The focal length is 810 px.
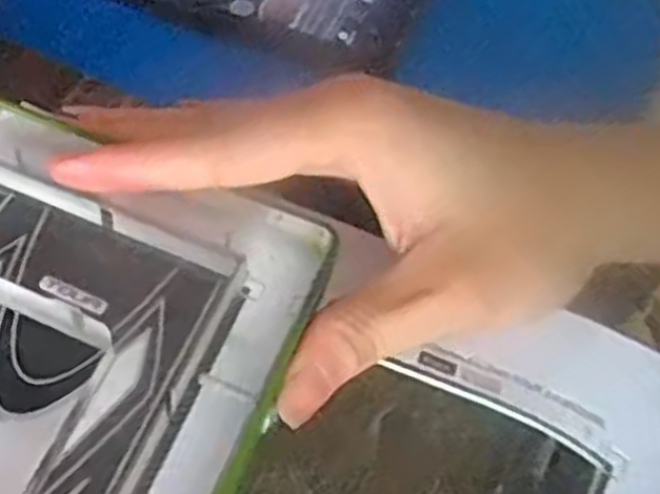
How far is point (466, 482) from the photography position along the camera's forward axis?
22.5 cm

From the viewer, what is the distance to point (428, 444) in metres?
0.23

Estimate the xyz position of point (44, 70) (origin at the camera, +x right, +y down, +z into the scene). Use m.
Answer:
(-0.106, -0.066, 0.287)

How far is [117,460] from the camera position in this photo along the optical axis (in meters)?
0.20

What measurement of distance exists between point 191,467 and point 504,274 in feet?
0.32

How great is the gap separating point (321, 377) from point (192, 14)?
0.594 feet

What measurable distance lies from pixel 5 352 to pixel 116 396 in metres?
0.04

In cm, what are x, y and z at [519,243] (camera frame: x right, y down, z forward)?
(4.9, -0.1, 23.4)

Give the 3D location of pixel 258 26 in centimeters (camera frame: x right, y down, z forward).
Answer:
(-2.9, -8.8, 32.5)

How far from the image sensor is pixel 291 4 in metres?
0.33

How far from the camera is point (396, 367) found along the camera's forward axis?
23.7cm

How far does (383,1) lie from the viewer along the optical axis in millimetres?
341

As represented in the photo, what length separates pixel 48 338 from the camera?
224mm

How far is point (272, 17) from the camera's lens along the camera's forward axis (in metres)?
0.33

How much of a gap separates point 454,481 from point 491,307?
0.05 m

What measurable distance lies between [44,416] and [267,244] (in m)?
0.08

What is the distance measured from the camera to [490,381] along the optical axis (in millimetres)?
237

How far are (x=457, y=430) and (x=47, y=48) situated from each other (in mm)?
199
